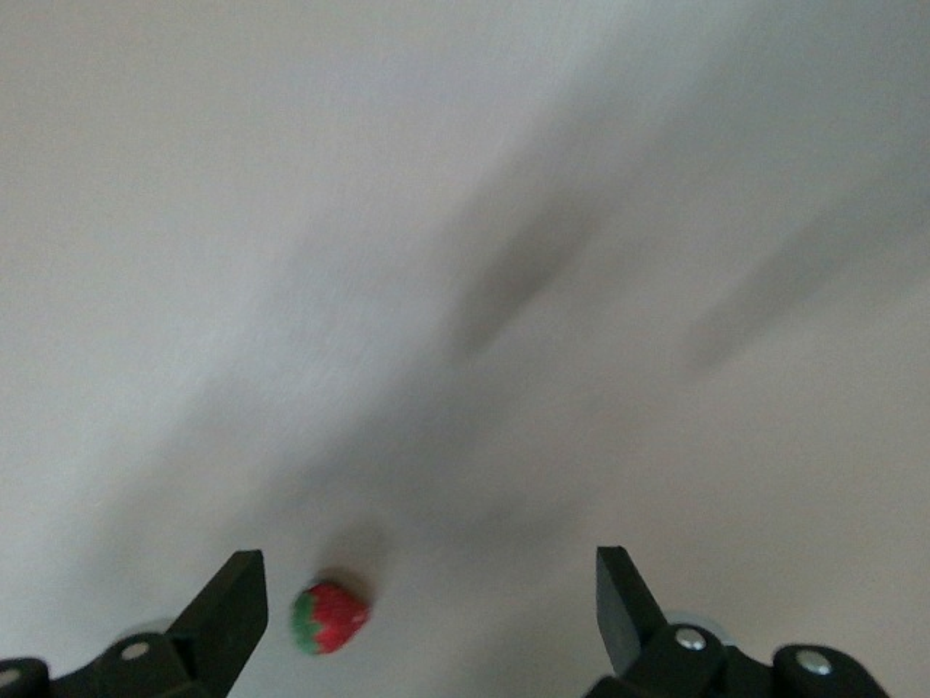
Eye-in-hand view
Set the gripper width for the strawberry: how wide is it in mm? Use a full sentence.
The estimated width of the strawberry is 32 millimeters.
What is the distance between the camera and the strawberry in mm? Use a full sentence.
By my estimate, the strawberry is 259 millimeters from the camera.
